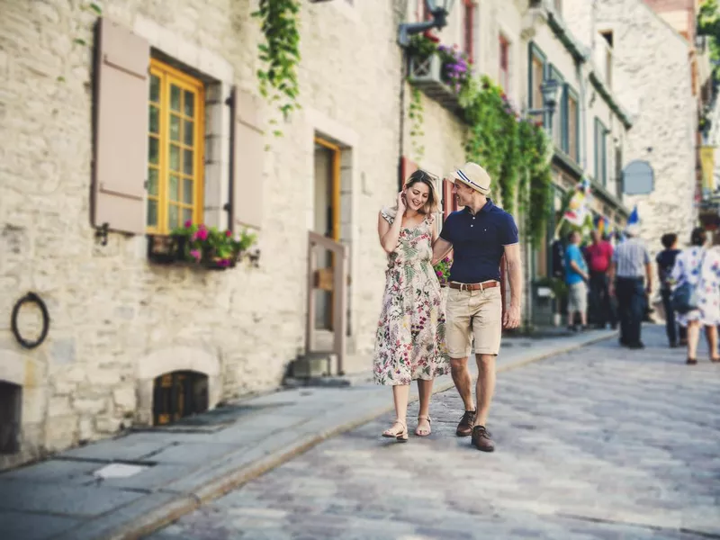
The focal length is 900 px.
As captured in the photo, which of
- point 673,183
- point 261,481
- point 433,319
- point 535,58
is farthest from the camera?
point 673,183

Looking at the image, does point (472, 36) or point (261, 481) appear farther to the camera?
point (472, 36)

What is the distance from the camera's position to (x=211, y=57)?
7.69m

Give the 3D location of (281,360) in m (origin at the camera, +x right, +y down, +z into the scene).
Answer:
(-0.78, 0.89, 8.87)

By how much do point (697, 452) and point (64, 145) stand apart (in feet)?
14.6

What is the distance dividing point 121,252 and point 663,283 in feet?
30.8

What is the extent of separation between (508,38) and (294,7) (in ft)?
29.5

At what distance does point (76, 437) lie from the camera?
6051mm

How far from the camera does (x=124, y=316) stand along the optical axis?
21.6 feet

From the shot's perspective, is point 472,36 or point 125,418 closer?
point 125,418

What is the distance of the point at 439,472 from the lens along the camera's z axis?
7.06 feet

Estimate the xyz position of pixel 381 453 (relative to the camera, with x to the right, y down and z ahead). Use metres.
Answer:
(0.05, 0.41, 2.01)

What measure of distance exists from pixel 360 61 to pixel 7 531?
7503 mm

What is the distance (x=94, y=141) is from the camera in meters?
6.27

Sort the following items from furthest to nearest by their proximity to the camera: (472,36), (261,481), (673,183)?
(673,183) > (472,36) > (261,481)

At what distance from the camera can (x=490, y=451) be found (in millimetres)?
1365

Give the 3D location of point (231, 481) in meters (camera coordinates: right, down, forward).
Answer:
(-0.70, 1.15, 4.88)

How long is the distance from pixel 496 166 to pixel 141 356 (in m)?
6.85

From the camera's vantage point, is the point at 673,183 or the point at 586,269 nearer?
the point at 586,269

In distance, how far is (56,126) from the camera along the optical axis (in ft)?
19.4

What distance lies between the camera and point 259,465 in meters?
5.13

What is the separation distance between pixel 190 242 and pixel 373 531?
12.1 feet

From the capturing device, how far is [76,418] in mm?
6062
